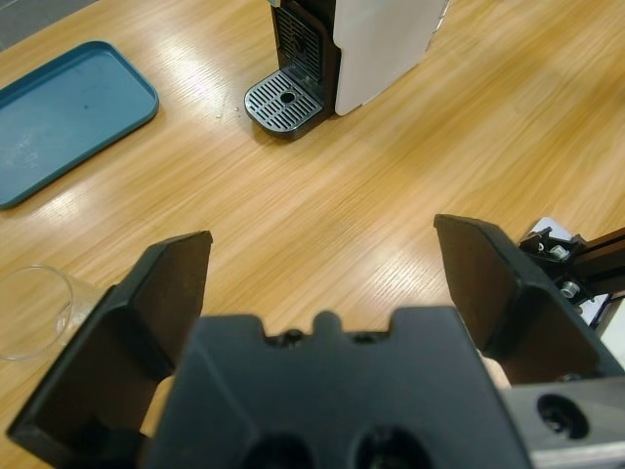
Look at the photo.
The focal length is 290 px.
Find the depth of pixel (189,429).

about 4.2 cm

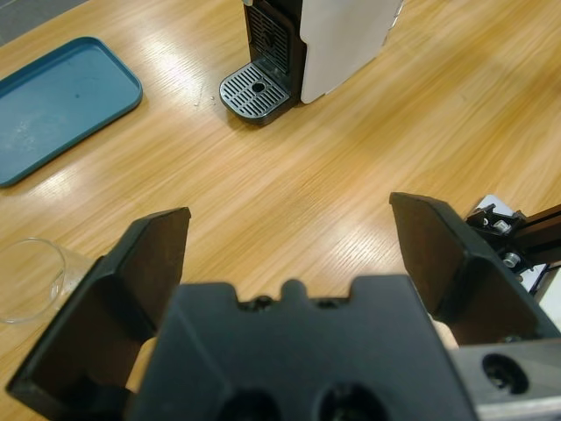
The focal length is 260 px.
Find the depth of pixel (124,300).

about 7.7 cm

